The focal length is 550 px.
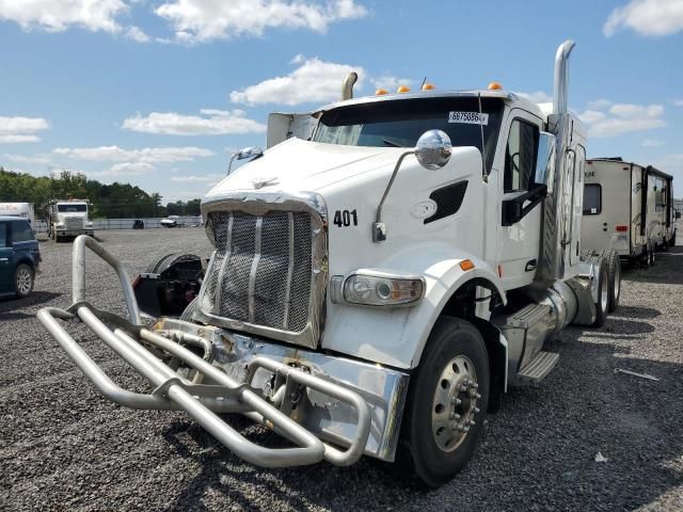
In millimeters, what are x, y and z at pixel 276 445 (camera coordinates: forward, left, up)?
(3965, 464, -1362)

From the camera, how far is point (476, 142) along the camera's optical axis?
4453mm

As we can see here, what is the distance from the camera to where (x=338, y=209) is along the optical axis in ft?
10.8

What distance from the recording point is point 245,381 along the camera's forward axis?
3.26m

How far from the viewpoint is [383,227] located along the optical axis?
3531mm

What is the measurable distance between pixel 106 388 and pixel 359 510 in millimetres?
1582

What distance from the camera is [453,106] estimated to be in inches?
179

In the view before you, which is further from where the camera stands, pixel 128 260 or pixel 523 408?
pixel 128 260

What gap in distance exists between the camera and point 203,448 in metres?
4.02

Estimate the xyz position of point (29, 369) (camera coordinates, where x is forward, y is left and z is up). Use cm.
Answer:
(600, 339, -124)

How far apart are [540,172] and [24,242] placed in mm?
11301

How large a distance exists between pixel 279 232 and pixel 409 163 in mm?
1035

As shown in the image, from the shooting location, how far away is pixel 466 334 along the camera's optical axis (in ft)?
11.6

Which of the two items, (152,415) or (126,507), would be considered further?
(152,415)

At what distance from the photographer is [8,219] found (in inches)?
474

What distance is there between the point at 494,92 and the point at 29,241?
11499 mm

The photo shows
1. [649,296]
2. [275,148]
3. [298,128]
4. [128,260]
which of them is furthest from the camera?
[128,260]

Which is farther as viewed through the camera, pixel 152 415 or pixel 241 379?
pixel 152 415

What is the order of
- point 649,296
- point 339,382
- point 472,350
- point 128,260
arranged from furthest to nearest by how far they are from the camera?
point 128,260 → point 649,296 → point 472,350 → point 339,382

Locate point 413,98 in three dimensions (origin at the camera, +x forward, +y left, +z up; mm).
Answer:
(4668, -610, 1332)

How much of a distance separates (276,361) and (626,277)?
13.9m

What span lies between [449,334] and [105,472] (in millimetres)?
2441

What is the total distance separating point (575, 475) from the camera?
3648 mm
